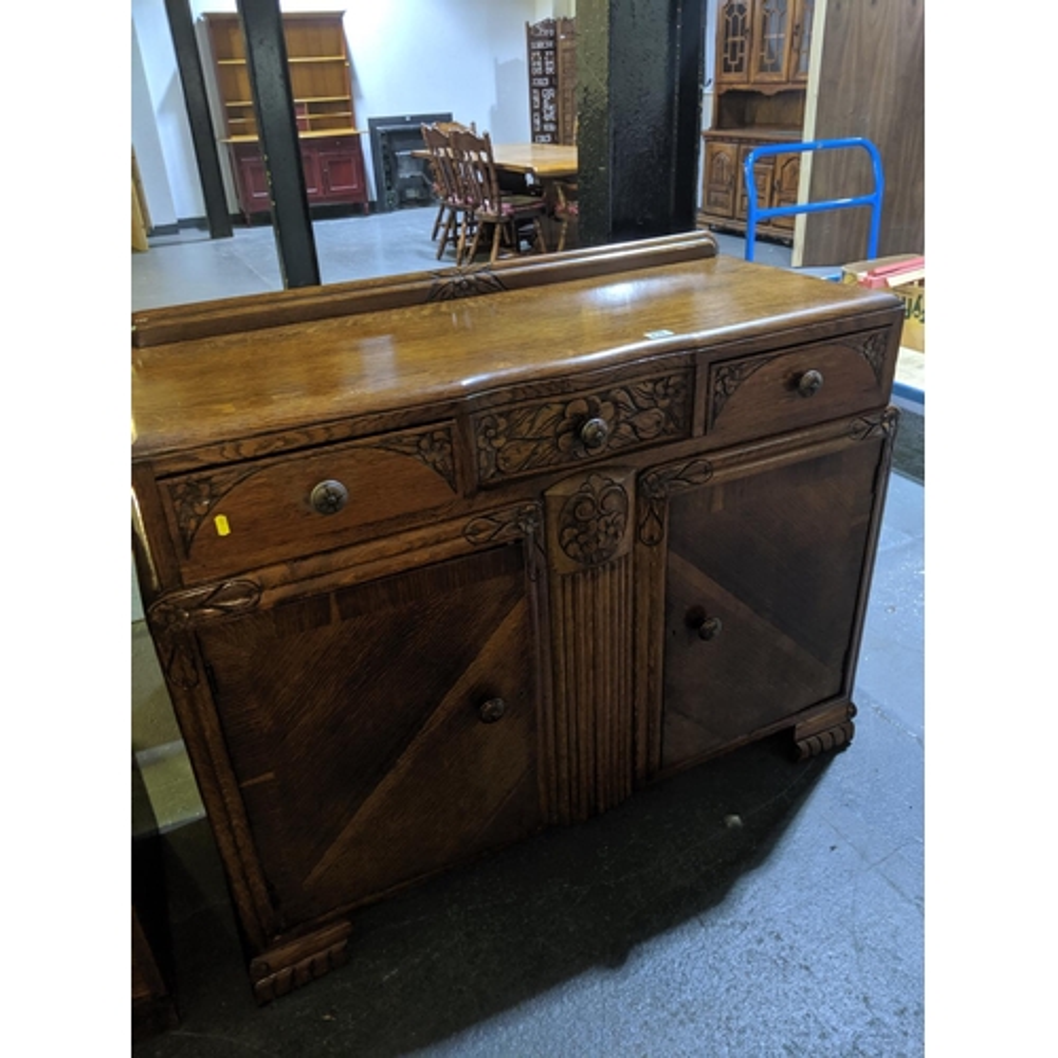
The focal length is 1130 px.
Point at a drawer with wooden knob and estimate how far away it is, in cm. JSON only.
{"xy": [305, 498], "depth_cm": 136.1}
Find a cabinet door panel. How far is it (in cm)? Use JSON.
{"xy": [381, 726], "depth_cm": 154.8}
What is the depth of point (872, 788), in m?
1.96
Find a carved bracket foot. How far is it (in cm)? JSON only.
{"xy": [299, 963], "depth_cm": 163.8}
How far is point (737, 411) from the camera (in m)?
1.59
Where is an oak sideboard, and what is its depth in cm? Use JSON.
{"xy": [494, 551], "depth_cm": 151.5}
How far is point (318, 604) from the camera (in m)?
1.43
